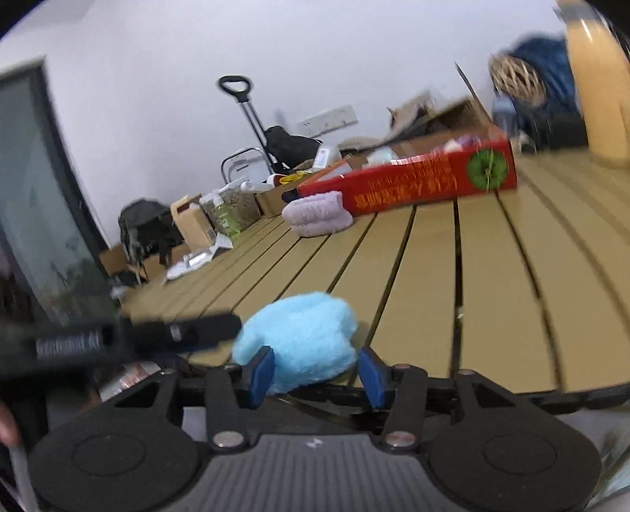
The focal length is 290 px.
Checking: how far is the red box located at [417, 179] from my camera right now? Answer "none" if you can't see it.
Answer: about 35.8 centimeters
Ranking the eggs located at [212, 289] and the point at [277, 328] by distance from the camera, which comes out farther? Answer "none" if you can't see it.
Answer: none
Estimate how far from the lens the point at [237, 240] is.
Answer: about 63.8 centimeters
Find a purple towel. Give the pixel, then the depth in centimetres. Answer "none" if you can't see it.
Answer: [317, 214], 39.4 centimeters
